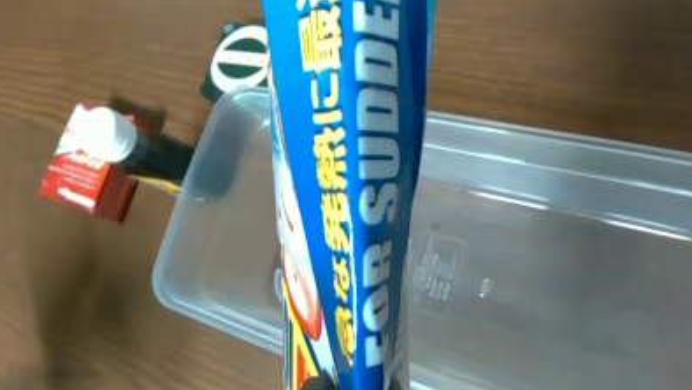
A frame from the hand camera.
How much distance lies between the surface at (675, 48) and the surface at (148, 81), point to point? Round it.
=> 41 cm
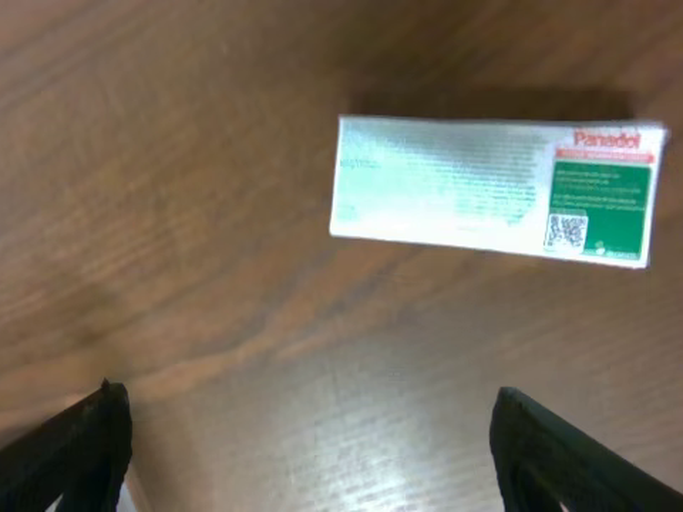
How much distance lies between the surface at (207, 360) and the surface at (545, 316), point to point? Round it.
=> 17 cm
